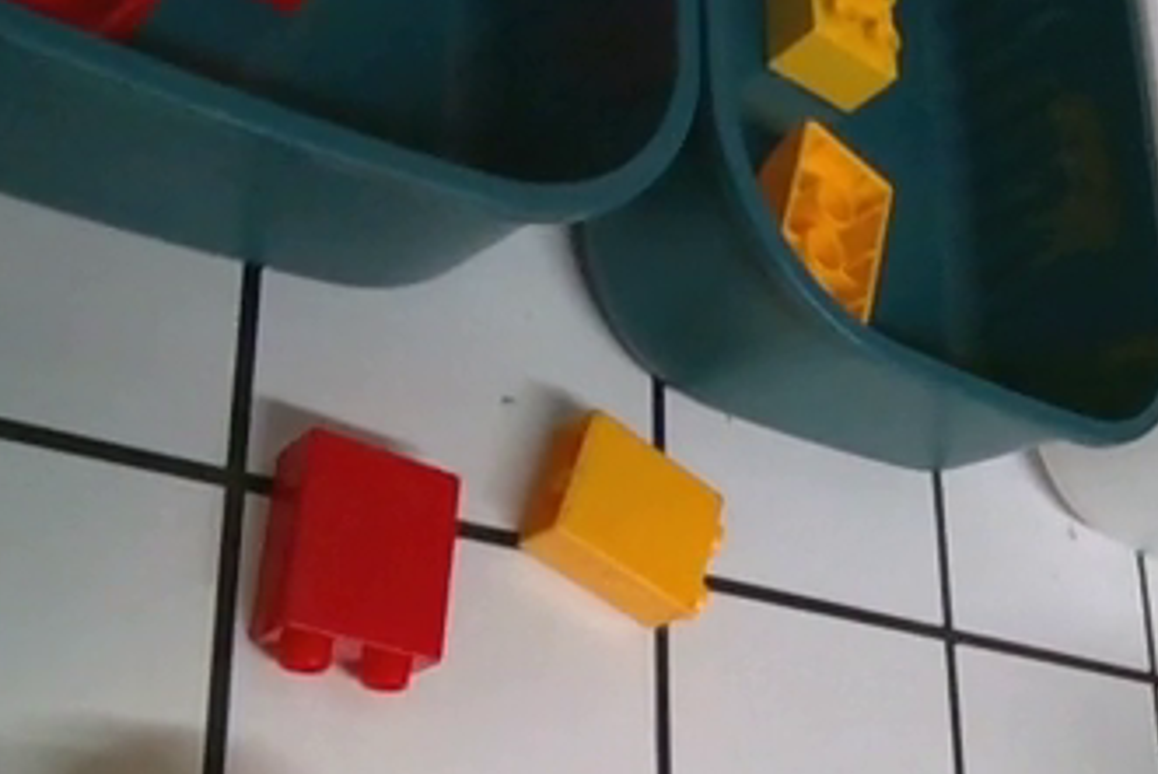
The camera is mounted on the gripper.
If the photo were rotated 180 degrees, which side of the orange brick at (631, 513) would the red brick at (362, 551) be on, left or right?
right
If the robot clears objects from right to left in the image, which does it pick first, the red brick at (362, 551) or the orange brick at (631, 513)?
the orange brick
